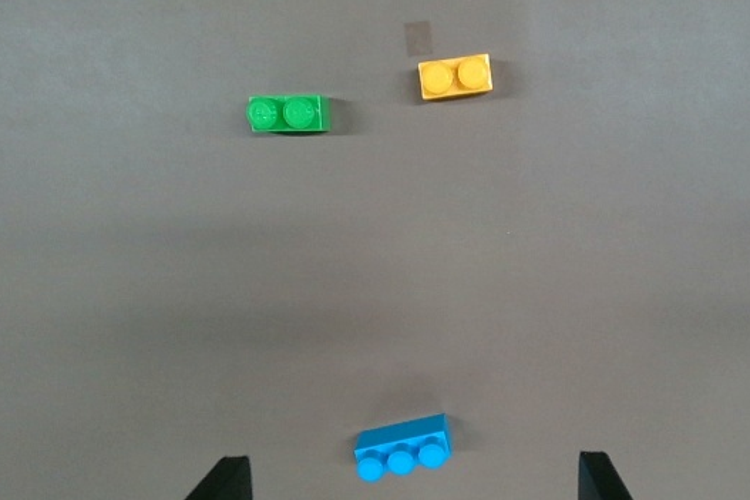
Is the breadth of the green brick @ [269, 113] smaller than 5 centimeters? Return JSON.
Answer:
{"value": true}
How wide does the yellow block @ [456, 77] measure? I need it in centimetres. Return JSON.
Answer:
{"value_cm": 3.3}
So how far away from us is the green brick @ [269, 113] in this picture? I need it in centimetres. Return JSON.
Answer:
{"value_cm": 47.2}
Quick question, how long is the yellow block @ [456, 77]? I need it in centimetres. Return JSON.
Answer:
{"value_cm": 6.2}
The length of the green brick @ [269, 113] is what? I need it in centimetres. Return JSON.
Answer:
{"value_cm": 7.0}
